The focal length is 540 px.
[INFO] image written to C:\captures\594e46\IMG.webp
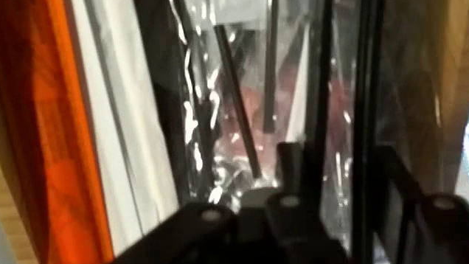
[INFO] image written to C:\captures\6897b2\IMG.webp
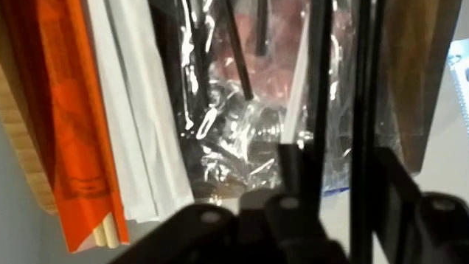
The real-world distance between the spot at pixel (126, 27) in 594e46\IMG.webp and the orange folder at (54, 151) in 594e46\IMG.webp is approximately 0.051 m.
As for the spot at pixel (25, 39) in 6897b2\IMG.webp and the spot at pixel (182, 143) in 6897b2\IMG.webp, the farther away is the spot at pixel (182, 143) in 6897b2\IMG.webp.
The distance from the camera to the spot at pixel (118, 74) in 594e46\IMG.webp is 0.186 m.
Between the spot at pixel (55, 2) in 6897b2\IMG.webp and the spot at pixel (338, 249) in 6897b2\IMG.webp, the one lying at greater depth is the spot at pixel (55, 2) in 6897b2\IMG.webp.
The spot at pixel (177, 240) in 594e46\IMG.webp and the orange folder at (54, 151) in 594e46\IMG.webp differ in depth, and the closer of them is the spot at pixel (177, 240) in 594e46\IMG.webp.
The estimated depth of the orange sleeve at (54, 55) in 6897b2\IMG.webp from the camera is 0.201 m.
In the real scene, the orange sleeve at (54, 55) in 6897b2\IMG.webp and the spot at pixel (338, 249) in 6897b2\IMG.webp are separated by 0.140 m, point to point.
